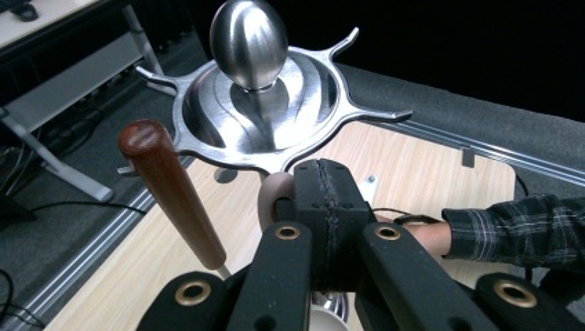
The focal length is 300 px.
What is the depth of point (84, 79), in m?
1.576
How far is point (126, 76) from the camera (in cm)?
212.1
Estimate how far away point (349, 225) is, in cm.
7.9
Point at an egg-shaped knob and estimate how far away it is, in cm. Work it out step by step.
Pixel: (249, 37)
Endpoints: (210, 44), (287, 44)
Size in pixels = 287 - 210 = 77 px
True size ≈ 3.2 cm
Distance from the camera = focal length × true size / size in pixels = 300 × 3.2 / 77 = 12.5 cm
